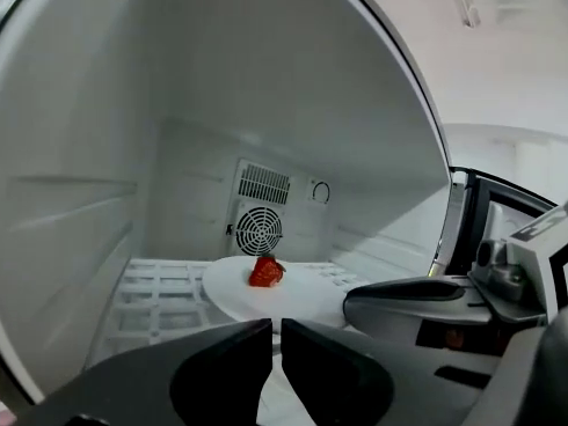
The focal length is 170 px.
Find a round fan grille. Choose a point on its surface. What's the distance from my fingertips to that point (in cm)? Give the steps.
Where the fingertips would meet: pixel (288, 316), depth ≈ 11.0 cm
Round fan grille: pixel (257, 229), depth ≈ 25.9 cm
Ahead = object depth − fingertip depth = 25.9 − 11.0 = 14.9 cm
Right of the fingertips ≈ -3.6 cm
Down from the fingertips ≈ -6.3 cm
Straight-line distance = √(ahead² + right² + down²) = √(14.9² + (-3.6)² + (-6.3)²) = 16.6 cm
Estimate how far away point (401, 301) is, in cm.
11.3
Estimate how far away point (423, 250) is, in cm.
21.6
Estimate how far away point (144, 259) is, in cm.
17.4
